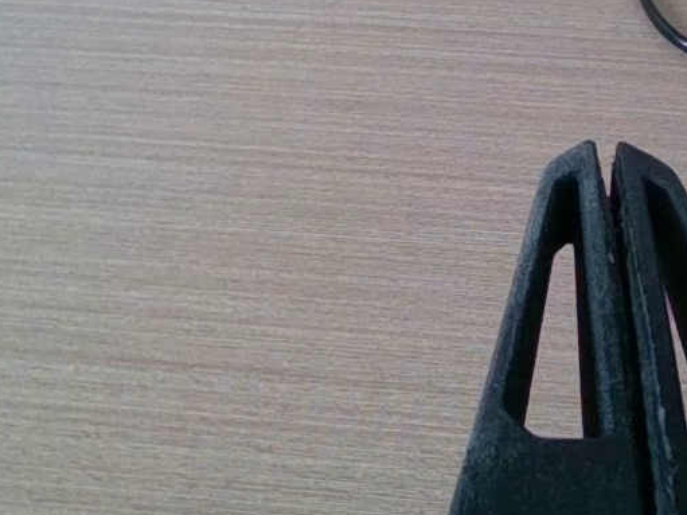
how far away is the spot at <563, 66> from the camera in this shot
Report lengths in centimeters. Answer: 28.5 centimeters from the camera.
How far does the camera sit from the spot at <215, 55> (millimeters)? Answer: Maybe 310 millimeters.
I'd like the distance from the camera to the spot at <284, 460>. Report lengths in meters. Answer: Roughly 0.210 meters.
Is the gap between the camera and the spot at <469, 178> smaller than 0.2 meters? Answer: Nope.
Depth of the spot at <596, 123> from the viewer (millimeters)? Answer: Somewhere near 265 millimeters.
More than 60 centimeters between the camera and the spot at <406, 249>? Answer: Nope.
